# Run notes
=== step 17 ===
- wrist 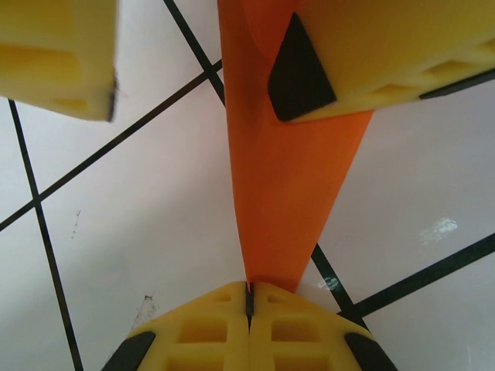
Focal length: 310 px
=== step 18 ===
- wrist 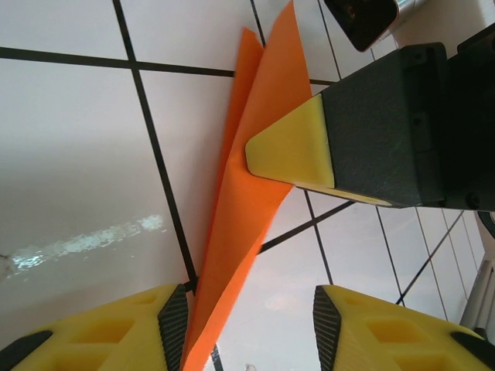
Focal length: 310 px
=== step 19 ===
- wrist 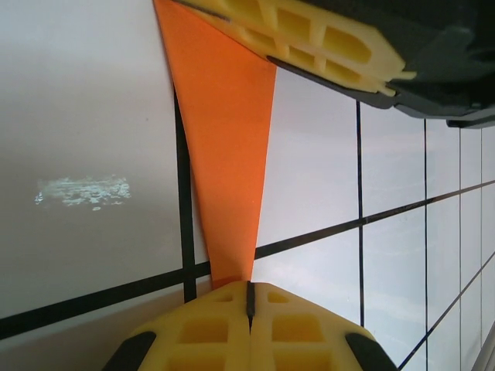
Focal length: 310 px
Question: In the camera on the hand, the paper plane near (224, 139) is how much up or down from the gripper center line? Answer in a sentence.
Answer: In the tool frame, the up-or-down offset from the tool line to the paper plane near (224, 139) is 4.5 cm up.

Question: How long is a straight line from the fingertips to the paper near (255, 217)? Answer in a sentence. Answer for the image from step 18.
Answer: The distance separating the paper near (255, 217) from the fingertips is 4.5 cm.

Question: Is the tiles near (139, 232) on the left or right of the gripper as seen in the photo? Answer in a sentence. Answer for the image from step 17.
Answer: Relative to the gripper, the tiles near (139, 232) are on the left.

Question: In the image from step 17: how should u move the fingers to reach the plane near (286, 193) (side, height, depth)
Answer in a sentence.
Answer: Getting the fingertips onto the plane near (286, 193) requires moving 1.1 cm right, 2.7 cm up and 1.8 cm forward.

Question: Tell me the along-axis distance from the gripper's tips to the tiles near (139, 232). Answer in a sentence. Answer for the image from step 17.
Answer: Along where the gripper points, the separation between its tips and the tiles near (139, 232) is 2.9 cm.

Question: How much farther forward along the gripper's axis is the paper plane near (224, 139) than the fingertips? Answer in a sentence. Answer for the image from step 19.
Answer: The approach depth from the fingertips to the paper plane near (224, 139) is about 1.6 cm.

